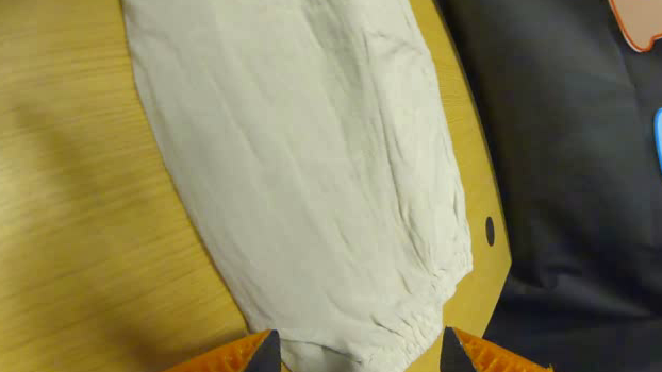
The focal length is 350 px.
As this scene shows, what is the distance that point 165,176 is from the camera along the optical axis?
13.7 centimetres

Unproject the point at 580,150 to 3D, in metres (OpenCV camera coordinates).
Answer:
(0.422, -0.072, 0.465)

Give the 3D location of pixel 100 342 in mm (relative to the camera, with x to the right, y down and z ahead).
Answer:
(-92, 67, 97)

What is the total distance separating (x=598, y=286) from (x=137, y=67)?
86.3cm

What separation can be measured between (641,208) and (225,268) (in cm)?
66.3

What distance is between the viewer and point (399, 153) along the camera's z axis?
0.25m

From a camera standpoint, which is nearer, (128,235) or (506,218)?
(128,235)

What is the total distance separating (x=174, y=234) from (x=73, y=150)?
0.06 m

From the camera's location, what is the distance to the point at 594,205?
1.596ft

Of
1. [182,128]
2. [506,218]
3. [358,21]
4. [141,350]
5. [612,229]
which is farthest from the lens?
[506,218]

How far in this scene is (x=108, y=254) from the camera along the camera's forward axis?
110 millimetres

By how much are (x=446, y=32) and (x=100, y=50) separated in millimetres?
581

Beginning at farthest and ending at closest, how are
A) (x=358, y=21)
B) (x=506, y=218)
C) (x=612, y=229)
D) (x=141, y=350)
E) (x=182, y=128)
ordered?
(x=506, y=218), (x=612, y=229), (x=358, y=21), (x=182, y=128), (x=141, y=350)

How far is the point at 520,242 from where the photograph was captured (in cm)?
62.0

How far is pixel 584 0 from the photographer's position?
0.35 meters

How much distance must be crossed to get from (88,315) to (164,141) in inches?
3.56

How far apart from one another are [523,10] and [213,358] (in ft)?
2.07

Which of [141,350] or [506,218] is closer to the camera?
[141,350]

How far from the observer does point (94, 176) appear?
0.11 metres

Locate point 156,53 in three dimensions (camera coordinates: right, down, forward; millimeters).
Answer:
(-82, -69, 133)

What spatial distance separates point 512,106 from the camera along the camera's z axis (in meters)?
0.52

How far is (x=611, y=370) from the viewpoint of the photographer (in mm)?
463

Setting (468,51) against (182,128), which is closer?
(182,128)
